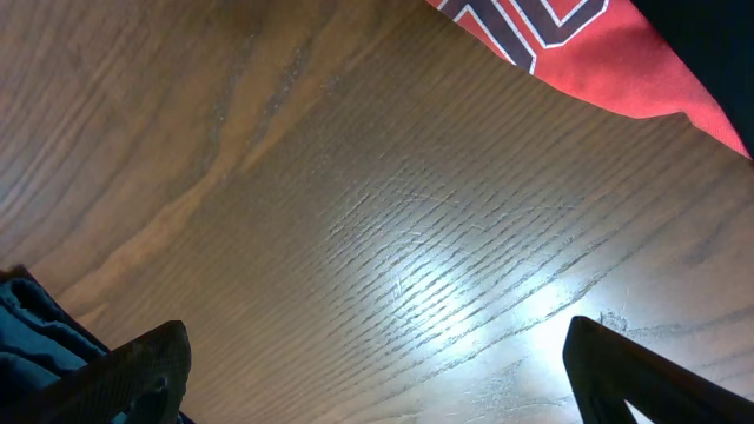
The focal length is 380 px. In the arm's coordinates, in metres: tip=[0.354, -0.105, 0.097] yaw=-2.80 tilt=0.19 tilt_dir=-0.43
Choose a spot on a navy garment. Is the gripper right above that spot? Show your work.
Navy garment: pixel (48, 346)
Going straight down, the gripper lands at: (403, 216)
Gap right in the picture ~ -0.246 m
Gap up in the picture ~ -0.109 m
Picture right, in the arm's axes = (cos(yaw), sin(yaw)) = (cos(-2.80), sin(-2.80)) = (-0.942, -0.335)
Picture up, in the arm's axes = (-sin(yaw), cos(yaw)) = (0.335, -0.942)
Move = gap right * picture right + gap up * picture up = -0.246 * (-0.942, -0.335) + (-0.109) * (0.335, -0.942) = (0.195, 0.185) m
Goal = tip + move = (0.354, -0.105) + (0.195, 0.185) = (0.549, 0.080) m
Distance to move = sqrt(0.195**2 + 0.185**2) = 0.269 m
Lined up (within 0.02 m)? 0.269 >= 0.02, so no
